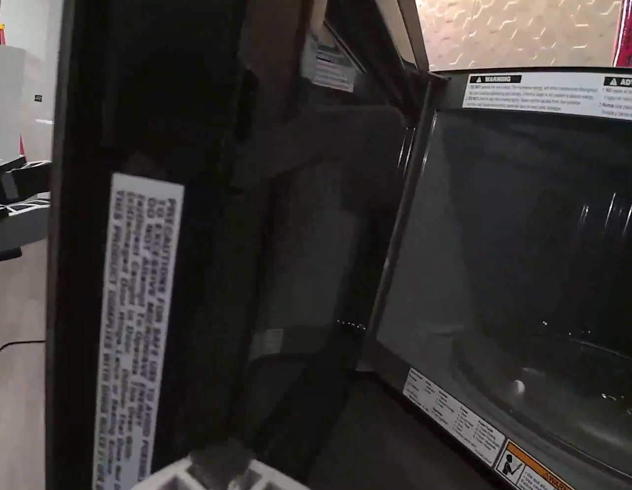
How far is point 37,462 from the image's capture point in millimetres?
1318

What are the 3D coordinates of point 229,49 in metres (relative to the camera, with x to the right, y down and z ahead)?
(-0.018, -0.042, 0.104)

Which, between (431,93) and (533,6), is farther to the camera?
(533,6)

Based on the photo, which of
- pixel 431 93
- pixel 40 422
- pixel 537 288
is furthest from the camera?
pixel 40 422

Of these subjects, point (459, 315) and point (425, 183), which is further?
point (459, 315)

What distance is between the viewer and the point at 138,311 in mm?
112

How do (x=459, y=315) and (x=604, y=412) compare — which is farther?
(x=459, y=315)

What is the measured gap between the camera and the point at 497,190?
529 mm

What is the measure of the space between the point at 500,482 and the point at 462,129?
30.2 cm

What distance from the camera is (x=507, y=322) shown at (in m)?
0.594

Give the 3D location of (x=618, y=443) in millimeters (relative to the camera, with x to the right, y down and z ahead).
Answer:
(234, 143, 354)

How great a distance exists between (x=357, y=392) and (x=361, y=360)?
43mm

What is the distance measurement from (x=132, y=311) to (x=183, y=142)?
4.2 cm

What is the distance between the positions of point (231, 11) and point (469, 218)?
45.3cm

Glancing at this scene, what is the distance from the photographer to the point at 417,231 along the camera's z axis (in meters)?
0.490

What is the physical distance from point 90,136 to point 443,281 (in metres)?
0.462

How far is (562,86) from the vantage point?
1.158ft

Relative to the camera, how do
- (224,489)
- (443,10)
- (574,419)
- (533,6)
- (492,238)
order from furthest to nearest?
1. (443,10)
2. (533,6)
3. (492,238)
4. (574,419)
5. (224,489)

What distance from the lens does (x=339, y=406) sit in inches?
16.80

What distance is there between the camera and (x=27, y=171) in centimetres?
39.1

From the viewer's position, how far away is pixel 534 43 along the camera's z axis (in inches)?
31.89

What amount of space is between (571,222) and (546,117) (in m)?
0.275

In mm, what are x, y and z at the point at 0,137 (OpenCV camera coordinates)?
(-3214, -1211, 4578)
